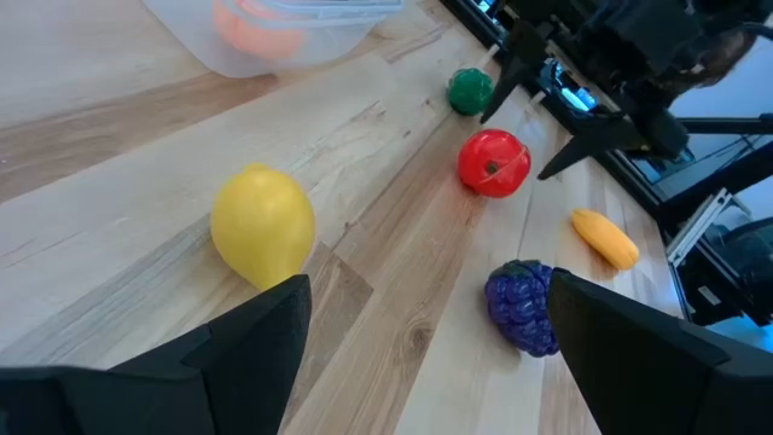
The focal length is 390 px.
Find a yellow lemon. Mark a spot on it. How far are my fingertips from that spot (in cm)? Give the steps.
Where the fingertips would meet: at (426, 290), depth ≈ 11.0 cm
Yellow lemon: at (261, 212), depth ≈ 15.3 cm
Forward = object depth - fingertip depth = 15.3 - 11.0 = 4.3 cm
Right of the fingertips ≈ -6.1 cm
Down from the fingertips ≈ -2.3 cm
Straight-line distance = √(forward² + right² + down²) = √(4.3² + (-6.1)² + (-2.3)²) = 7.8 cm
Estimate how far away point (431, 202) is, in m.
0.300
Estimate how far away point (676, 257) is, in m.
0.610
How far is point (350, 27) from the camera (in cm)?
26.6
